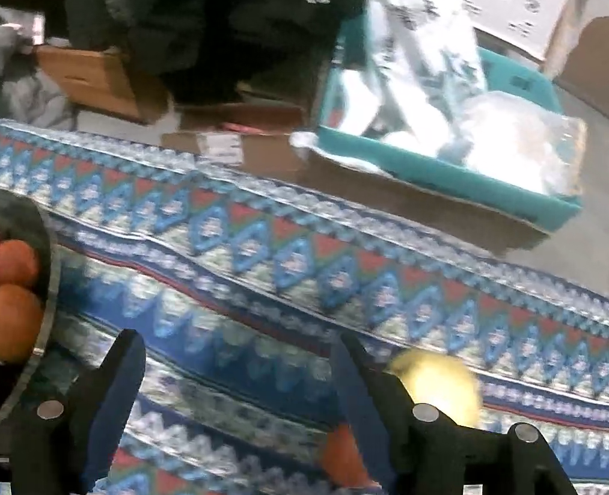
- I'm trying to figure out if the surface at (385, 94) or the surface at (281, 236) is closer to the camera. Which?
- the surface at (281, 236)
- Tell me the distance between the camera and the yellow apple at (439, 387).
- 201 mm
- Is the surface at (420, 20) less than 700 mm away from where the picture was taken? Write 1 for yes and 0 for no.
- 1
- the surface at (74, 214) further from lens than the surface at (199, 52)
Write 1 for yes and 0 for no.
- 0
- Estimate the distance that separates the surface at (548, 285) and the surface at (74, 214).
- 440 mm
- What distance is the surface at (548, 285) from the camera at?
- 281 mm
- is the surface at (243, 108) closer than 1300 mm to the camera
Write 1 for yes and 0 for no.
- 1
